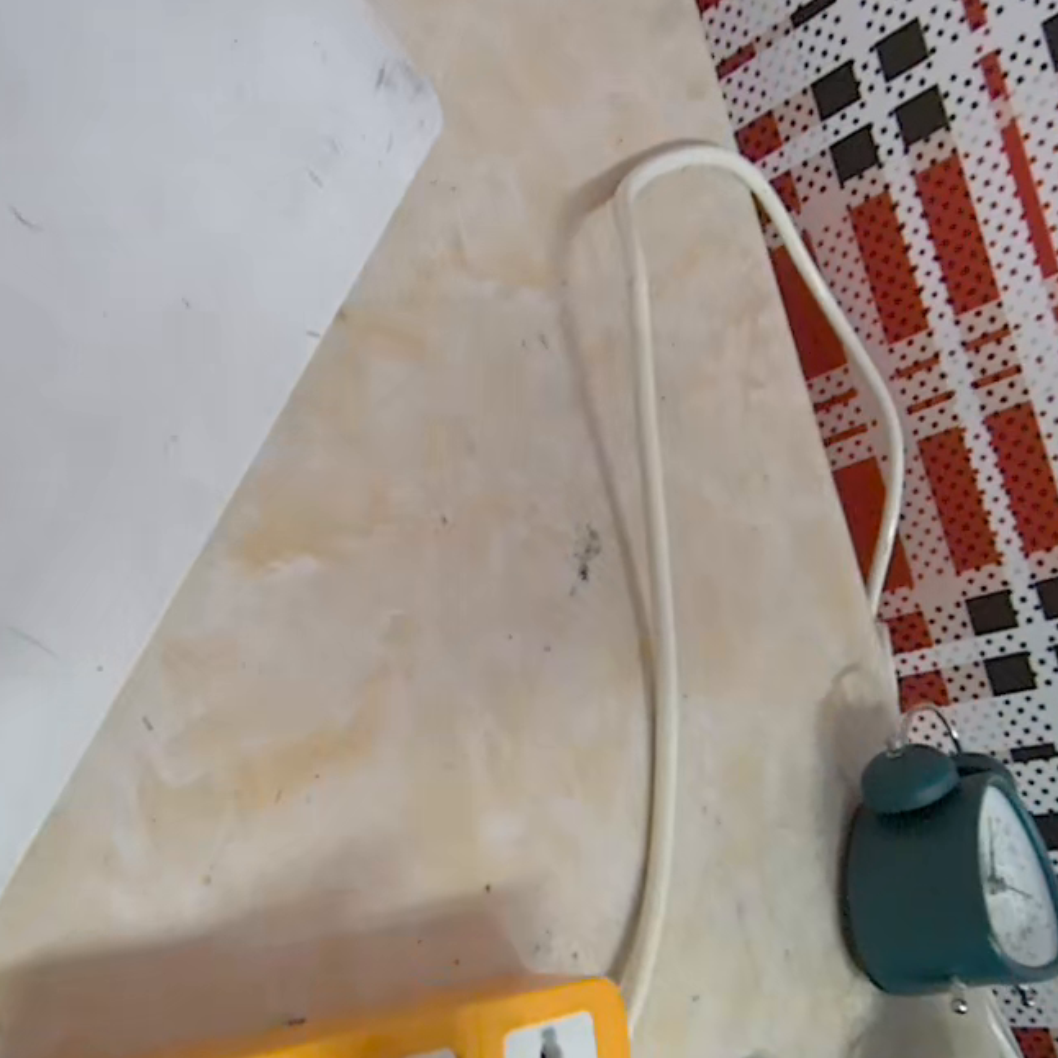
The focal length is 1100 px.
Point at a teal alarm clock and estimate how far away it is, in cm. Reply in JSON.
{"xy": [954, 914], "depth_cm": 41.2}
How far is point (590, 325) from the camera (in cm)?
40.0
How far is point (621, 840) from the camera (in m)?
0.359
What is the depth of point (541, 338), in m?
0.377
